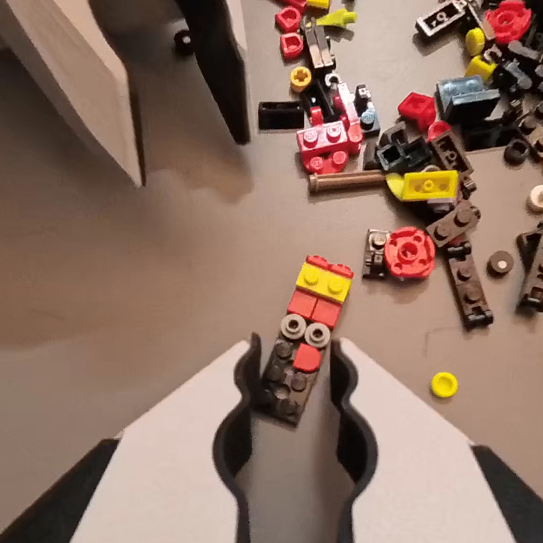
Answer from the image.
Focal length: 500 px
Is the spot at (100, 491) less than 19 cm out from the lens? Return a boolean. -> true
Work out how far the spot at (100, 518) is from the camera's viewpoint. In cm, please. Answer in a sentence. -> In camera coordinates, the spot at (100, 518) has a depth of 7.2 cm.
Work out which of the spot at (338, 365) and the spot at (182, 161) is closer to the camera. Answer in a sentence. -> Of the spot at (338, 365) and the spot at (182, 161), the shallower in depth is the spot at (338, 365).
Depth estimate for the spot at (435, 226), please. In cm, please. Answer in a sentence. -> The spot at (435, 226) lies at roughly 16.9 cm from the camera.
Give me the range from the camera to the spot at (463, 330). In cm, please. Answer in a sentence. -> From the look of it, the spot at (463, 330) is 16.2 cm from the camera.
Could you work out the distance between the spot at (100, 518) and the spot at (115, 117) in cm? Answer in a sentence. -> The real-world distance between the spot at (100, 518) and the spot at (115, 117) is approximately 10.1 cm.
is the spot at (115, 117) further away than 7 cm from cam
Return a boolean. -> true
